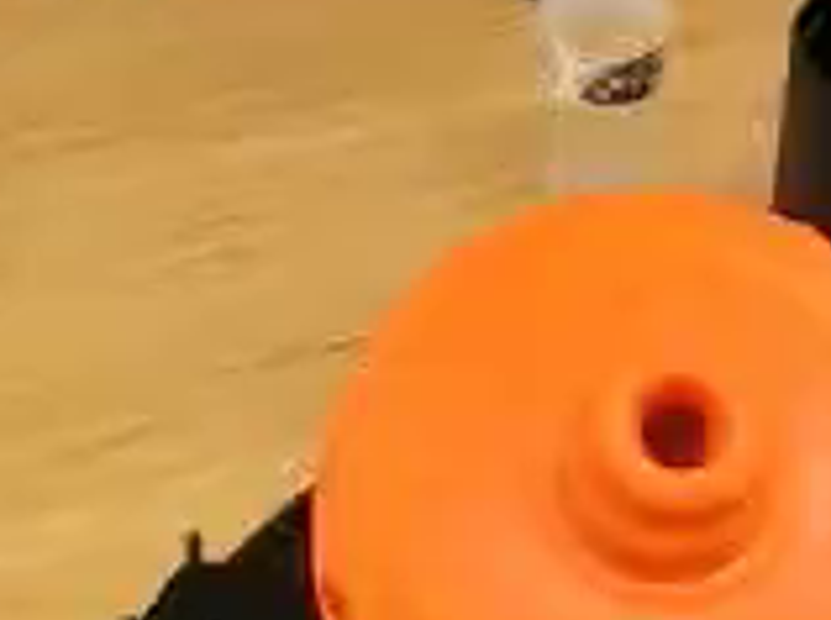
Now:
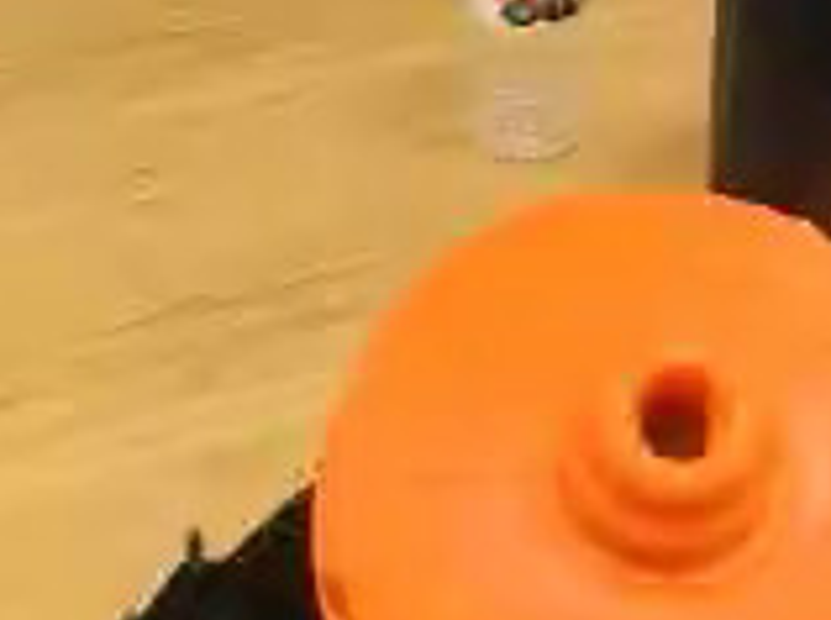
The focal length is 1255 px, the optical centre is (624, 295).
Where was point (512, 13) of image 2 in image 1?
[592, 94]
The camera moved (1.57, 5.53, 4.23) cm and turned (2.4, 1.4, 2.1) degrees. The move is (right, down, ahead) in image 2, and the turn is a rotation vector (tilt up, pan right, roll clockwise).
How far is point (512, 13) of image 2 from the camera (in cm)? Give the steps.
Match in image 1: (592, 94)
Lens distortion: small
With the camera's turn undone = (592, 94) rotated by (-2.4, -1.4, -2.1) degrees = (555, 149)
Parallax in y = 149 - 13 = 136 px
Pixels from centre = 149 - 295 = -146 px
Depth = (focal length * move down - pixels from centre * move ahead) / parallax = (1255 * 5.53 - (-146) * 4.23) / 136 = (6940.15 - (-617.58)) / 136 = 7557.73 / 136 = 55.6 cm
